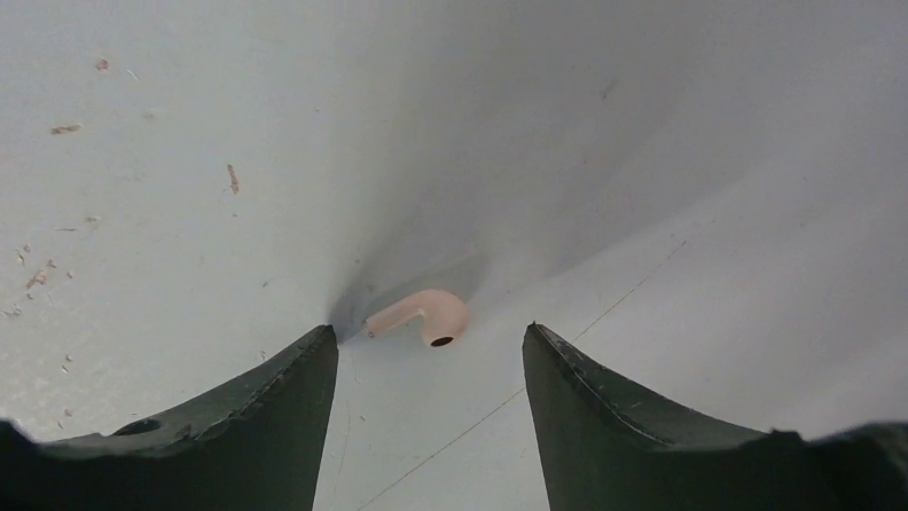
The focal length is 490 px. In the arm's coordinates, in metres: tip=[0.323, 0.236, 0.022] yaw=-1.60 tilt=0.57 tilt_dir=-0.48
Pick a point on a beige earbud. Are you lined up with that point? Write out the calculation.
Beige earbud: pixel (438, 306)
Where the gripper would land: (421, 321)
Offset right in the picture ≈ 0.005 m
Offset up in the picture ≈ 0.004 m
Picture right, in the arm's axes = (cos(yaw), sin(yaw)) = (cos(-1.60), sin(-1.60)) = (-0.029, -1.000)
Picture up, in the arm's axes = (-sin(yaw), cos(yaw)) = (1.000, -0.029)
Move = offset right × picture right + offset up × picture up = 0.005 × (-0.029, -1.000) + 0.004 × (1.000, -0.029) = (0.004, -0.005) m
Target = tip + move = (0.323, 0.236) + (0.004, -0.005) = (0.327, 0.231) m
Distance to move = √(0.004² + (-0.005)²) = 0.006 m
Lined up (within 0.02 m)? 0.006 < 0.02, so yes
